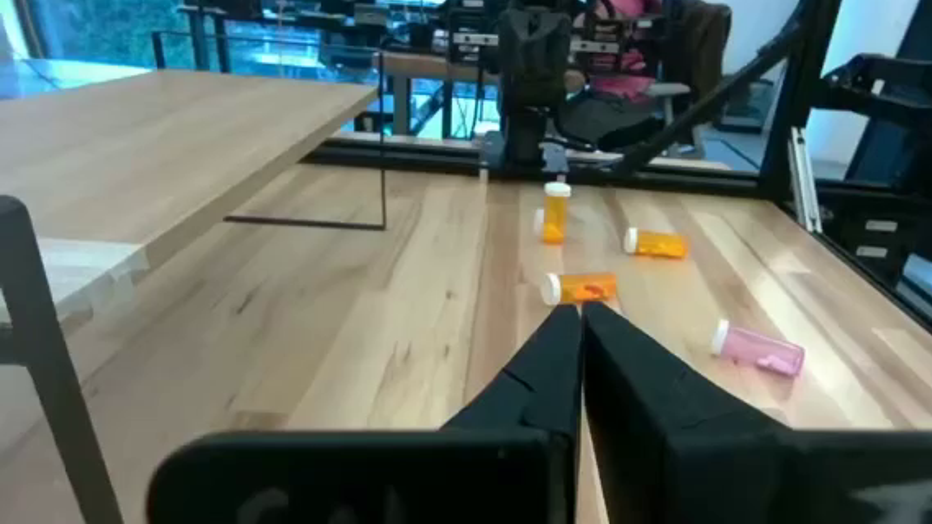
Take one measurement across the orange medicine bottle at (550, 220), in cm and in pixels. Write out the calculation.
True size ≈ 6.5 cm
Edges: (548, 243), (555, 183)
Size in pixels = √((555 - 548)² + (243 - 183)²) = 60 px
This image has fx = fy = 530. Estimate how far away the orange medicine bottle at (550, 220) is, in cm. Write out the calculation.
Distance from the camera = focal length · true size / size in pixels = 530 · 6.5 / 60 = 57.4 cm
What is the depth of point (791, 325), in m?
0.463
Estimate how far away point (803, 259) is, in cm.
59.2
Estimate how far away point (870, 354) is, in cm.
43.1
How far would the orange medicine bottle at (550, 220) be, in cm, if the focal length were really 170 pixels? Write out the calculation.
Distance from the camera = focal length · true size / size in pixels = 170 · 6.5 / 60 = 18.4 cm
